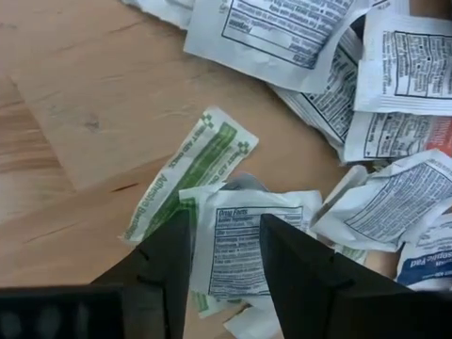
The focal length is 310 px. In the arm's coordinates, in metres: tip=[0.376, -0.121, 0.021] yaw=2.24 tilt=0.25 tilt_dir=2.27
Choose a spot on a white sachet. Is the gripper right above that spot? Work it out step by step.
White sachet: pixel (235, 247)
Going straight down, the gripper lands at: (225, 219)
Error right in the image ≈ 0.004 m
Error up in the image ≈ -0.012 m
Image right, in the arm's axes = (cos(yaw), sin(yaw)) = (cos(2.24), sin(2.24)) = (-0.620, 0.784)
Image up, in the arm's axes = (-sin(yaw), cos(yaw)) = (-0.784, -0.620)
Move = error right * image right + error up * image up = 0.004 * (-0.620, 0.784) + (-0.012) * (-0.784, -0.620) = (0.007, 0.011) m
New position = tip + move = (0.376, -0.121) + (0.007, 0.011) = (0.383, -0.110) m
Distance to move = sqrt(0.007^2 + 0.011^2) = 0.013 m
Lined up (within 0.02 m)? 0.013 < 0.02, so yes
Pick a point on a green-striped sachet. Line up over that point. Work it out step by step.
Green-striped sachet: pixel (190, 174)
Going straight down, the gripper lands at: (225, 219)
Error right in the image ≈ -0.012 m
Error up in the image ≈ 0.016 m
Image right, in the arm's axes = (cos(yaw), sin(yaw)) = (cos(2.24), sin(2.24)) = (-0.620, 0.784)
Image up, in the arm's axes = (-sin(yaw), cos(yaw)) = (-0.784, -0.620)
Move = error right * image right + error up * image up = -0.012 * (-0.620, 0.784) + 0.016 * (-0.784, -0.620) = (-0.005, -0.019) m
New position = tip + move = (0.376, -0.121) + (-0.005, -0.019) = (0.371, -0.140) m
Distance to move = sqrt((-0.005)^2 + (-0.019)^2) = 0.01965 m
Lined up already (within 0.02 m)? 0.01965 < 0.02, so yes
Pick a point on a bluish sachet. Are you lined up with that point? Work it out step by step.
Bluish sachet: pixel (448, 266)
Going straight down, the gripper lands at: (225, 219)
Error right in the image ≈ 0.112 m
Error up in the image ≈ -0.037 m
Image right, in the arm's axes = (cos(yaw), sin(yaw)) = (cos(2.24), sin(2.24)) = (-0.620, 0.784)
Image up, in the arm's axes = (-sin(yaw), cos(yaw)) = (-0.784, -0.620)
Move = error right * image right + error up * image up = 0.112 * (-0.620, 0.784) + (-0.037) * (-0.784, -0.620) = (-0.040, 0.111) m
New position = tip + move = (0.376, -0.121) + (-0.040, 0.111) = (0.336, -0.010) m
Distance to move = sqrt((-0.040)^2 + 0.111^2) = 0.118 m
Lined up (within 0.02 m)? 0.118 >= 0.02, so no
